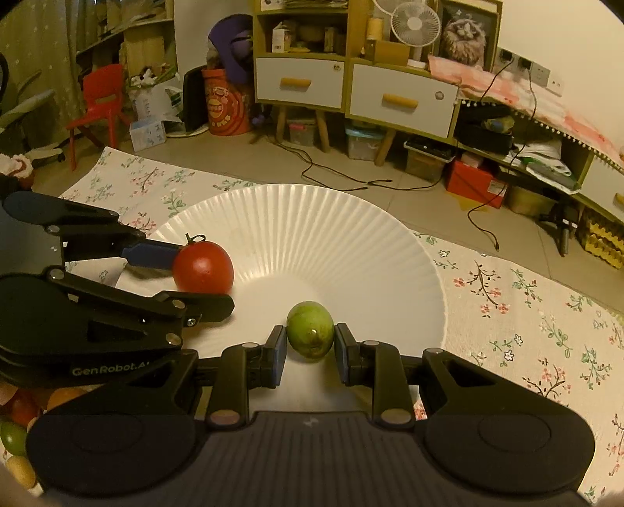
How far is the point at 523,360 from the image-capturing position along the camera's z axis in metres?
0.165

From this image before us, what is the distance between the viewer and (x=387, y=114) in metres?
0.884

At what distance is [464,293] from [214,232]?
0.207 metres

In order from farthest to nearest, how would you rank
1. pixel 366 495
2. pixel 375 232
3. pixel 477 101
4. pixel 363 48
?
pixel 363 48 > pixel 477 101 > pixel 375 232 > pixel 366 495

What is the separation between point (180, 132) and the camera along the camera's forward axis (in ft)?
4.189

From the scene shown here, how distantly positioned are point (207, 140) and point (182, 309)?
1.334m

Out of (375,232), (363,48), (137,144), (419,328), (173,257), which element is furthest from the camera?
(137,144)

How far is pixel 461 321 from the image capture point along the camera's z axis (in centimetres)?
19.3

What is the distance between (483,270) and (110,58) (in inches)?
83.46

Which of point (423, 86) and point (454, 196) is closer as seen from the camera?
point (423, 86)

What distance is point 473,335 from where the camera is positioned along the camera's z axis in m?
0.184

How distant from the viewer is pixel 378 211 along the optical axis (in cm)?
21.7

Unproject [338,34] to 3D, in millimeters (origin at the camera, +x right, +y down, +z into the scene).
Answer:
(109, -882, 847)

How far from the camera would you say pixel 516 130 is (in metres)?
0.718

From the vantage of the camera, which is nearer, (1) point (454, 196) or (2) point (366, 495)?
(2) point (366, 495)

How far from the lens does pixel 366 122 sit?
0.982 meters

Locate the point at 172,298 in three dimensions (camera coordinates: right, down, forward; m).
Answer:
(-0.069, 0.016, 0.133)

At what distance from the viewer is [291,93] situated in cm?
97.3

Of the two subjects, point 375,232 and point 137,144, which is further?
point 137,144

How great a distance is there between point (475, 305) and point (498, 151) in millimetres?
863

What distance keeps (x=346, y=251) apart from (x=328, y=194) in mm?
53

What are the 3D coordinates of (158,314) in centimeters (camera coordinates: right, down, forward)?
(-6.7, 2.2, 11.5)

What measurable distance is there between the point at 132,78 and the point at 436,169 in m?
1.610
